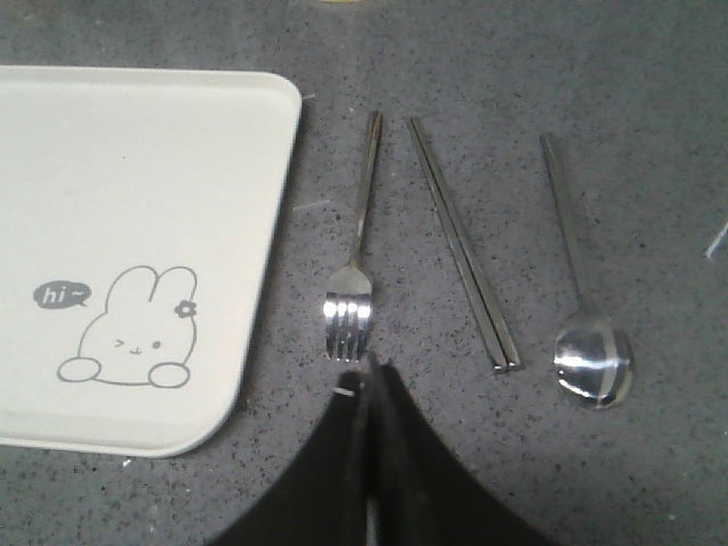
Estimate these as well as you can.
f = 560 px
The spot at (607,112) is 0.0 cm above the counter.
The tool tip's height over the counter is 14.7 cm.
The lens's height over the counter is 26.2 cm.
